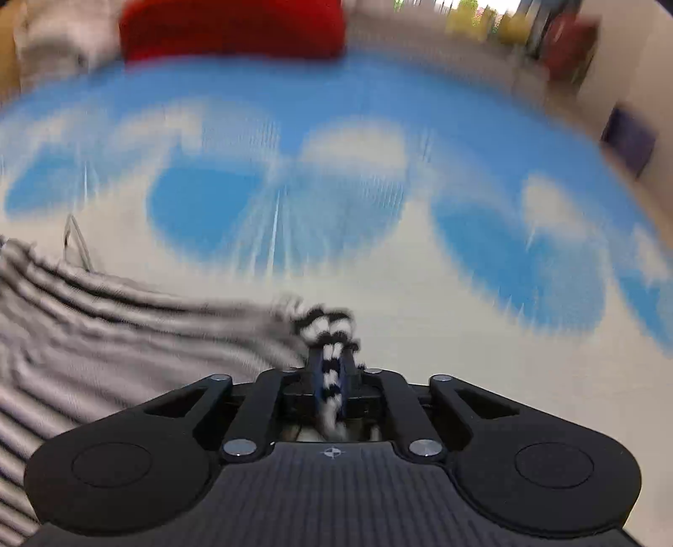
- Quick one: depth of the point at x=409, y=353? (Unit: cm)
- It's 20.4 cm away.
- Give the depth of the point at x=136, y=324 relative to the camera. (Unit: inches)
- Approximately 6.7 in.
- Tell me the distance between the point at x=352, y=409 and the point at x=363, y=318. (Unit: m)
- Somewhere around 0.130 m.
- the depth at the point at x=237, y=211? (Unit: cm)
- Maybe 27.2 cm.
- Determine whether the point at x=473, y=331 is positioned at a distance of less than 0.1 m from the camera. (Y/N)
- N
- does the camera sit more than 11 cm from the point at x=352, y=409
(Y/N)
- N
